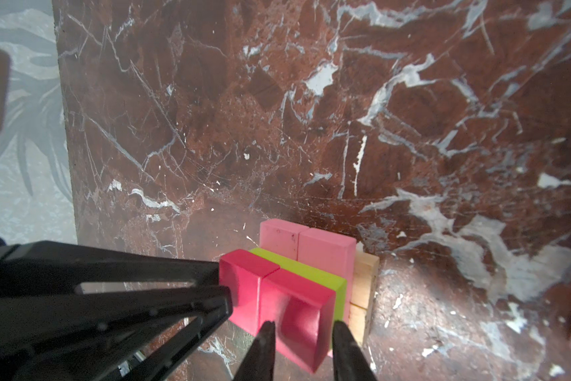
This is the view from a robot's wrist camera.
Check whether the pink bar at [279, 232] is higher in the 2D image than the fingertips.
yes

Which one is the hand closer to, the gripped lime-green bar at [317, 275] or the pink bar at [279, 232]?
the gripped lime-green bar

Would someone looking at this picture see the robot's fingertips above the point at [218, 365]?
yes

